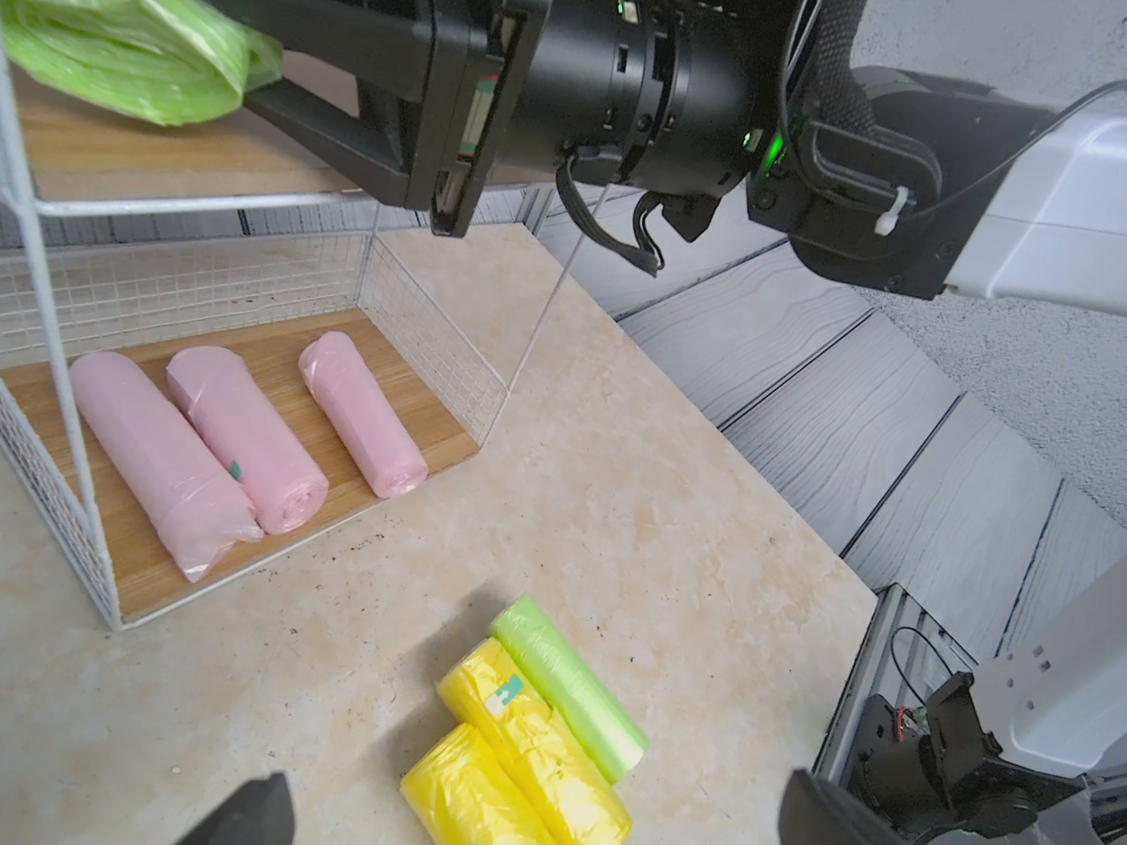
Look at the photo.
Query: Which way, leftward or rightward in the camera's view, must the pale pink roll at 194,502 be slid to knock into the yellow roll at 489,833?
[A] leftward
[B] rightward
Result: B
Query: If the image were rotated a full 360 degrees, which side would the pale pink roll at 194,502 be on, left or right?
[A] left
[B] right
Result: A
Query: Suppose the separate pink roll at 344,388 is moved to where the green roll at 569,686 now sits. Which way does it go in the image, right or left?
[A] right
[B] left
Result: A
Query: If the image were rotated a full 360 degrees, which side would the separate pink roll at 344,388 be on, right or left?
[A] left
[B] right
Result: A
